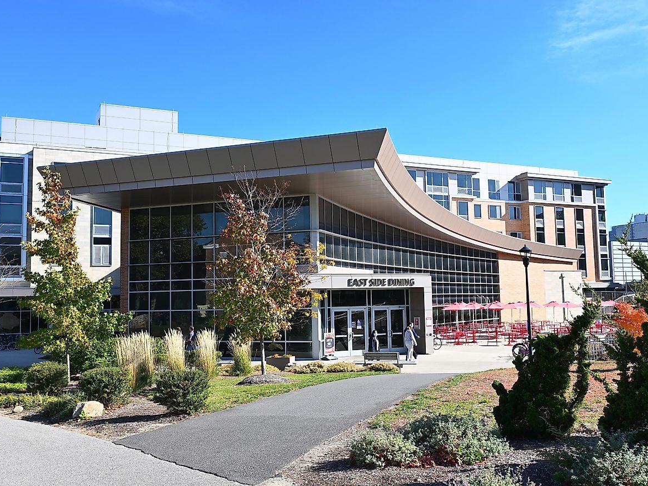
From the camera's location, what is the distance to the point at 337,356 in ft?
82.3

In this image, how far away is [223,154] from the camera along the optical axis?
21.1 m

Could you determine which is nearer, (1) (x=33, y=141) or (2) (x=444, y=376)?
(2) (x=444, y=376)

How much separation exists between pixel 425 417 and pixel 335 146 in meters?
11.8

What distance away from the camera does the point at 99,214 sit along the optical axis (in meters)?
43.8

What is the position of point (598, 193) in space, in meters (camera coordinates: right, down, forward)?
(34.87, -6.29, 74.08)

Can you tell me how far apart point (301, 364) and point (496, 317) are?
2947 cm

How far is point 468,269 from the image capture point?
45527 mm

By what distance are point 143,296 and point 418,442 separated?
21.0m

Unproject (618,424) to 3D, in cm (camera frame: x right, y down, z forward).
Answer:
(362, 223, 714)

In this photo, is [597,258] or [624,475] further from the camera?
[597,258]

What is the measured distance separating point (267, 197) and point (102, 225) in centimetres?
2671

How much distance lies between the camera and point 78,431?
10.7 metres

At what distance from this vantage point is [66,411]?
38.8 ft

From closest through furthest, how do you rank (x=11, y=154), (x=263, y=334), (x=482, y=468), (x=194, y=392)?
1. (x=482, y=468)
2. (x=194, y=392)
3. (x=263, y=334)
4. (x=11, y=154)

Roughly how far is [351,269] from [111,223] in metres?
24.1

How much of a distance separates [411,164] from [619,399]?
55.3 metres

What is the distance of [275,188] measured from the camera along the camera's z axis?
66.9 ft

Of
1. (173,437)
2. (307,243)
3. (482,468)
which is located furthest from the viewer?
(307,243)

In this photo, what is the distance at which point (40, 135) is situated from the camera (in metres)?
51.5

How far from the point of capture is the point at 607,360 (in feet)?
66.5

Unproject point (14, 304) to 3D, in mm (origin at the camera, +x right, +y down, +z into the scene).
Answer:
(-21899, 4312, 41042)
